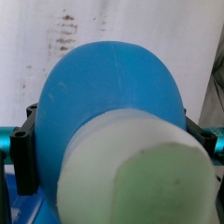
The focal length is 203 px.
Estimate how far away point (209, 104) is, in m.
0.451
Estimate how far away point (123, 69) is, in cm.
8.2
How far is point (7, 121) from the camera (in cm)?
33.0
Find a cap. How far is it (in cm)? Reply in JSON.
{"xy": [140, 172], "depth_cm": 5.1}
